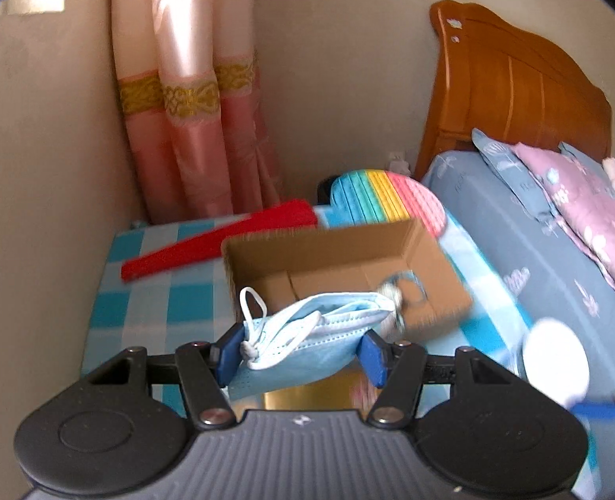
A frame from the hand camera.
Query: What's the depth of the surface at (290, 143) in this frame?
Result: Roughly 41.8 in
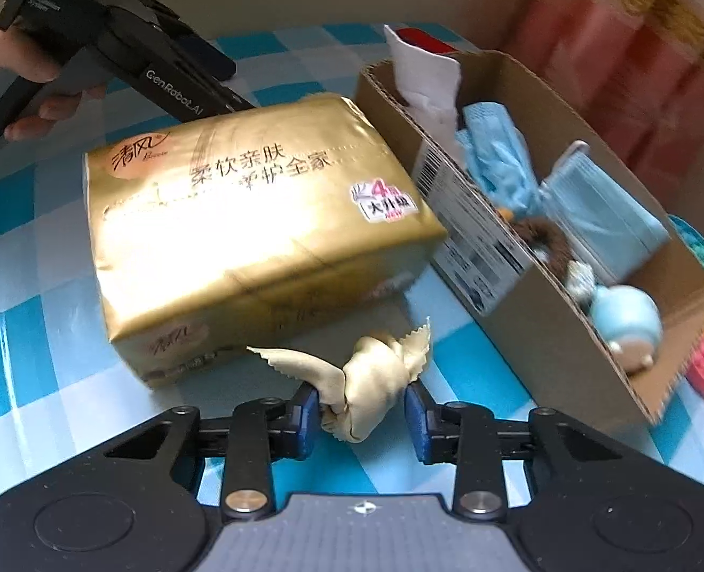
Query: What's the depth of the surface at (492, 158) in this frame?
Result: Roughly 8.9 in
